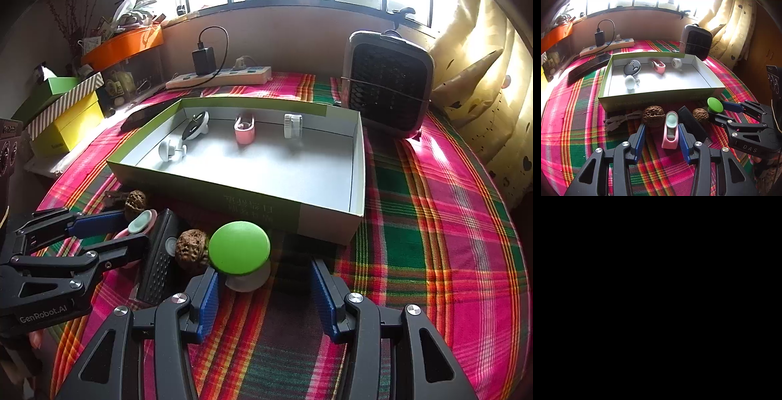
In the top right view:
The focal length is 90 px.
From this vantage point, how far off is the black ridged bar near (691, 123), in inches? 4.5 in
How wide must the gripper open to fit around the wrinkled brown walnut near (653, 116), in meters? 0.029 m
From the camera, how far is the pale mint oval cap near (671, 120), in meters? 0.116 m
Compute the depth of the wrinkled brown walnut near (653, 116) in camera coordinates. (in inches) 4.5 in
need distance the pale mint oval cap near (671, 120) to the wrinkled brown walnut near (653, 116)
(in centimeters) 2.4 cm
